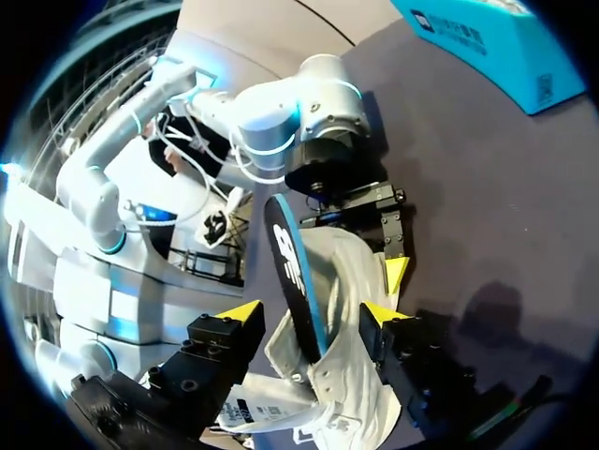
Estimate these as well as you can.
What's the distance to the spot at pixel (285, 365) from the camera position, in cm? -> 15.0 cm
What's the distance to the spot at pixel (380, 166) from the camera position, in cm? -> 26.2 cm
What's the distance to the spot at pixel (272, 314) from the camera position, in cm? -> 35.2 cm
